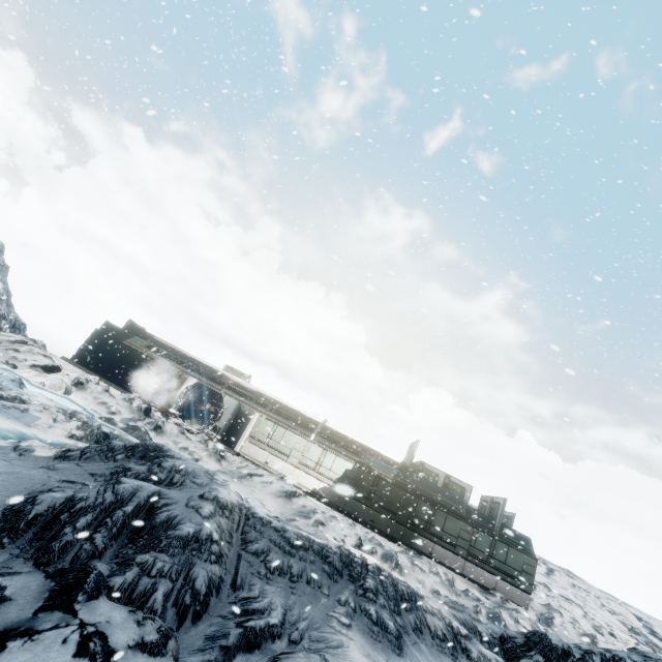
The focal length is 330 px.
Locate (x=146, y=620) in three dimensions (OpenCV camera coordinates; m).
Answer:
(-1.95, 3.05, 3.49)

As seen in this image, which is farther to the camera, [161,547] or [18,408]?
[18,408]

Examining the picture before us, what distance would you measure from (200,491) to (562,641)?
9.76m

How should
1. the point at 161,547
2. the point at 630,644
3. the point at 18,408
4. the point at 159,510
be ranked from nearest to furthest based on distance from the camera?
the point at 161,547 → the point at 159,510 → the point at 18,408 → the point at 630,644

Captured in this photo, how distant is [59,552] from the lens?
3.89 m

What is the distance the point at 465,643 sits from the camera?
6.12m

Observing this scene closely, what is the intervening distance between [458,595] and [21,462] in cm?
1777

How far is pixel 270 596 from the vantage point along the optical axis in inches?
182

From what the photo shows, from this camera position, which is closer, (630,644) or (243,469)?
(243,469)

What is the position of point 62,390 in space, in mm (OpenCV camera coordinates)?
(-13013, 2883, 16047)

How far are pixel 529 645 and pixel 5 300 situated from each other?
30.6m

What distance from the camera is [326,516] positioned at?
15234 mm

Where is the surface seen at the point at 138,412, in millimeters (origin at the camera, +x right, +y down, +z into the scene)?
(-10618, 4469, 18219)

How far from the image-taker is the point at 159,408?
70.8 feet

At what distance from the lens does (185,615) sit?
3879 mm

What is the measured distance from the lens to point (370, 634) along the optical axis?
4.82 metres

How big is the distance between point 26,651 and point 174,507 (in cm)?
231

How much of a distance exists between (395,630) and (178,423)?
18210mm

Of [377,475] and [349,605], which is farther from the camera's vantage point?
[377,475]

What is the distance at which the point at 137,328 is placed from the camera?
28.1 m

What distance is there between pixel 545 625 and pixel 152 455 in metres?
23.0

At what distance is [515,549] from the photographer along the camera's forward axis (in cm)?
1861

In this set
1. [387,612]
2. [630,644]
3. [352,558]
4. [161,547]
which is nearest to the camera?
[161,547]
